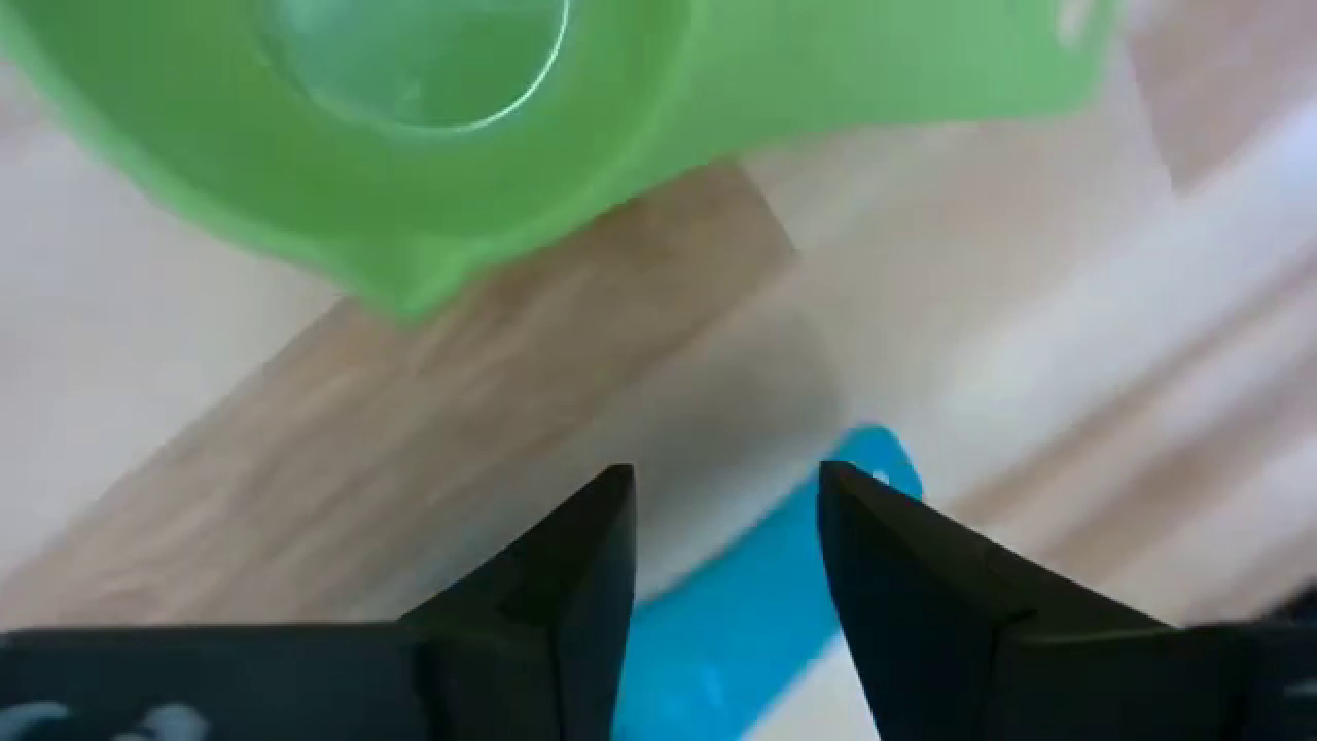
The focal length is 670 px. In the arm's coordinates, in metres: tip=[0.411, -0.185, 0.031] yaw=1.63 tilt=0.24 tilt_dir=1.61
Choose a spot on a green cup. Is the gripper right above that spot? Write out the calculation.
Green cup: pixel (412, 124)
Spot straight below the gripper: (676, 417)
Offset right in the picture: about -0.045 m
Offset up in the picture: about 0.058 m
Picture right, in the arm's axes = (cos(yaw), sin(yaw)) = (cos(1.63), sin(1.63)) = (-0.059, 0.998)
Picture up, in the arm's axes = (-sin(yaw), cos(yaw)) = (-0.998, -0.059)
Move = offset right * picture right + offset up * picture up = -0.045 * (-0.059, 0.998) + 0.058 * (-0.998, -0.059) = (-0.055, -0.048) m
New position = tip + move = (0.411, -0.185) + (-0.055, -0.048) = (0.356, -0.233) m
Length of the move = sqrt((-0.055)^2 + (-0.048)^2) = 0.073 m
Lined up (within 0.02 m)? 0.073 >= 0.02, so no
